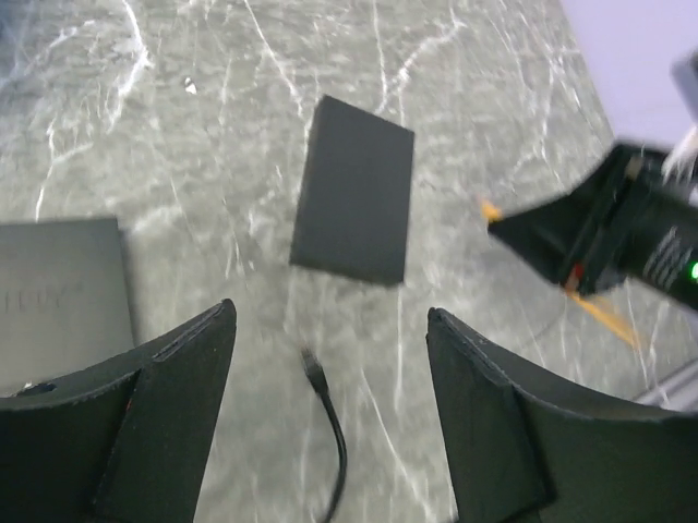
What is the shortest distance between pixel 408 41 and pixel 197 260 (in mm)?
353

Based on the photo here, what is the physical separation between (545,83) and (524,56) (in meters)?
0.05

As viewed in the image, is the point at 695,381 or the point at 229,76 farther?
the point at 695,381

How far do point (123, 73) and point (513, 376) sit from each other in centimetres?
37.1

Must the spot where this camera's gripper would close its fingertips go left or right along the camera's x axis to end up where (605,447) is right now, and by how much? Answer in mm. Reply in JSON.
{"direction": "right", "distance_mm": 35}

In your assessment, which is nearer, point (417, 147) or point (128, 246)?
point (128, 246)

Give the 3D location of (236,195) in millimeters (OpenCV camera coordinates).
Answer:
(-92, -57, 352)

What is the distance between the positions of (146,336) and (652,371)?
58.7cm

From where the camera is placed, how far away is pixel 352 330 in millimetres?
368

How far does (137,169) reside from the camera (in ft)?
1.06

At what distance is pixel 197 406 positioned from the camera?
11.4 centimetres

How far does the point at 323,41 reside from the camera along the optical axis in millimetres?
433

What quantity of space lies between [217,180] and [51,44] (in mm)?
154

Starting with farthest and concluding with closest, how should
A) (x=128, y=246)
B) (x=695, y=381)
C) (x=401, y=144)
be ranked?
1. (x=695, y=381)
2. (x=401, y=144)
3. (x=128, y=246)

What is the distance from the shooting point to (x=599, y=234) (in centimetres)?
26.0

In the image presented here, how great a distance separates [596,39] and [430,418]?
0.64 metres

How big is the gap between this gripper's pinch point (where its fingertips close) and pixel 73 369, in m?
0.20

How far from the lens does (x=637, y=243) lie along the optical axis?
0.25m

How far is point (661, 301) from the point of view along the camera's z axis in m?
0.58

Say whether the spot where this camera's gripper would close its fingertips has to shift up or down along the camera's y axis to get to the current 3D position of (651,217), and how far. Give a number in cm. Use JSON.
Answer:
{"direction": "up", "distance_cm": 4.4}

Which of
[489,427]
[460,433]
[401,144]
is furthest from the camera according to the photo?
[401,144]

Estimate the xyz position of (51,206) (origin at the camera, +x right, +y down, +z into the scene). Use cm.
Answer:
(-20.4, -4.0, 29.1)

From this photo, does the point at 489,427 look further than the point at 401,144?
No

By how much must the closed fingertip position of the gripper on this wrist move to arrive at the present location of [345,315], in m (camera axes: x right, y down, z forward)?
(0.004, 0.026, 0.219)

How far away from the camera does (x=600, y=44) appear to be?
649mm

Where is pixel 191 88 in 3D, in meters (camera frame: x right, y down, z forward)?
(-0.132, -0.148, 0.357)

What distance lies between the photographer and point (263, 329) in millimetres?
334
